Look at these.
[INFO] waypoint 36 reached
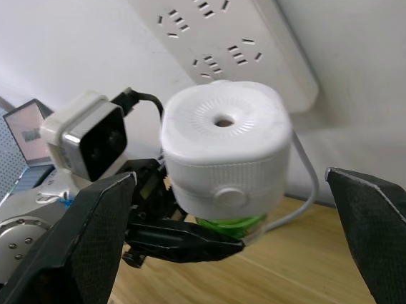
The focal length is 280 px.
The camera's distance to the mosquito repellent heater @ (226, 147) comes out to 10.2 centimeters.
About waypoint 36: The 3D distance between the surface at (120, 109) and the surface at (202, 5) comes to 8.5 centimeters.
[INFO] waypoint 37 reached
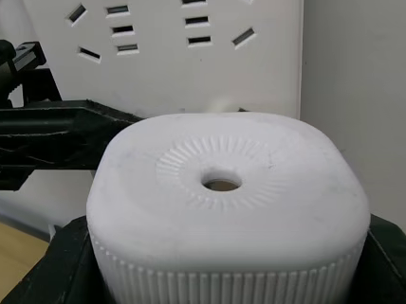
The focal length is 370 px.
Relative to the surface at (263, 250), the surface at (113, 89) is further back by 6.3 centimeters.
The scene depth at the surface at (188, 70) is 11.4 centimeters.
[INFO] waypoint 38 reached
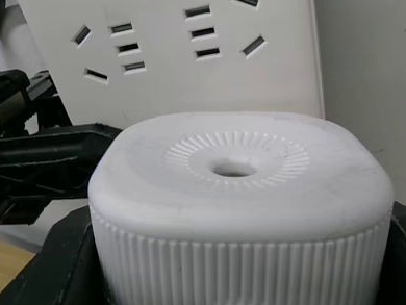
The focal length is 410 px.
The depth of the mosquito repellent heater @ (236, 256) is 6.2 centimeters.
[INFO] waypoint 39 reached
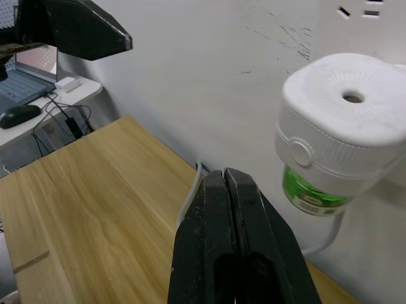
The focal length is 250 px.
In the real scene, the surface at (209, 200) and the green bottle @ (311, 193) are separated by 8.1 centimeters, point to point.
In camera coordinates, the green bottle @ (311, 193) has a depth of 13.0 centimeters.
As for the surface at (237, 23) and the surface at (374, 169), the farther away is the surface at (237, 23).
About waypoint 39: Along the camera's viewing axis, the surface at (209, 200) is 7.2 centimeters out.
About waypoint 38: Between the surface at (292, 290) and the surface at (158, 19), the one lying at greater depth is the surface at (158, 19).
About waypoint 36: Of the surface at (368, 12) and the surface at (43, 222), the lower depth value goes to the surface at (368, 12).
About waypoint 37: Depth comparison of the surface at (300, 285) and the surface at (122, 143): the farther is the surface at (122, 143).
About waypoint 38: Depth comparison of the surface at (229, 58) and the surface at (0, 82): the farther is the surface at (0, 82).
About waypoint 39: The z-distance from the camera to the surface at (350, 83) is 10.9 centimeters.
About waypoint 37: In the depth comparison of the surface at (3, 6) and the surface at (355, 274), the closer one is the surface at (355, 274).
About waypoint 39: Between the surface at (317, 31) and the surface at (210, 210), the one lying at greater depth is the surface at (317, 31).
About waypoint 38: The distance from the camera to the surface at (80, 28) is 11.7 centimeters.
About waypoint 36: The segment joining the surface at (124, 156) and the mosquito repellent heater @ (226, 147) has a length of 11.6 centimeters.
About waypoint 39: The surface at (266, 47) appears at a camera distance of 20.1 centimeters.
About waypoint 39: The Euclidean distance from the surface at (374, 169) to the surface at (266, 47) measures 13.8 centimeters.
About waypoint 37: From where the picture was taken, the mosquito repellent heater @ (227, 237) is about 6.2 centimeters away.
